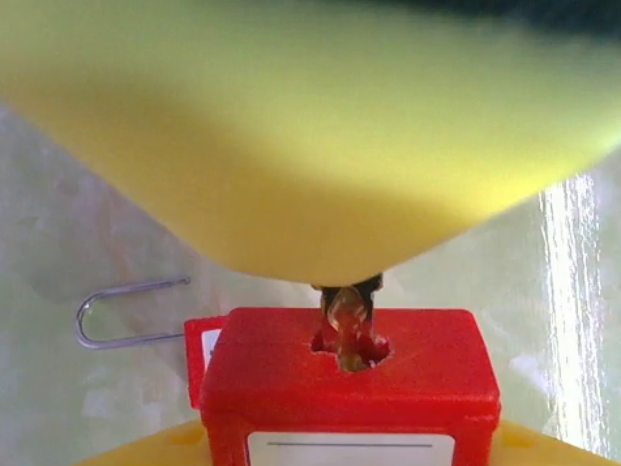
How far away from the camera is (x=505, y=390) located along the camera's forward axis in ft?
0.737

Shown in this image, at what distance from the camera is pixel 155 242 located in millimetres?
257

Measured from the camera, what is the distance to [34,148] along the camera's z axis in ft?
0.898

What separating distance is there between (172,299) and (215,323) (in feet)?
0.115

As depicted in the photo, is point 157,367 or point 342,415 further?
point 157,367

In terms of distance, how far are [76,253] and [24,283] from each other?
30 millimetres

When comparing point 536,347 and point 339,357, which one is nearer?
point 339,357

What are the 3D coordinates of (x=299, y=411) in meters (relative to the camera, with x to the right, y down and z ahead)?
(-0.001, 0.022, 0.063)

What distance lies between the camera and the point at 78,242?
261mm

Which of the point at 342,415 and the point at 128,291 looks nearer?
the point at 342,415

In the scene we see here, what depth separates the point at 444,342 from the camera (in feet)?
0.233

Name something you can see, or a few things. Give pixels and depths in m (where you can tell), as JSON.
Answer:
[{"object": "long wire shackle", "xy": [84, 320]}, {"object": "key", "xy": [350, 319], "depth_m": 0.068}, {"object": "red padlock", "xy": [350, 434], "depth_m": 0.064}]

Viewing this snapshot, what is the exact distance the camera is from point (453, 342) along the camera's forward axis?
0.233ft

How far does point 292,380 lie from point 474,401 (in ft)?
0.075

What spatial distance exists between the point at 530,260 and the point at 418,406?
195 mm

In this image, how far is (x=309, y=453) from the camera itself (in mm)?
66

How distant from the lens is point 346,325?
0.069 meters

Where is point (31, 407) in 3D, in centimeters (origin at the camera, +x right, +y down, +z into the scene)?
(-13.2, 8.3, 24.8)
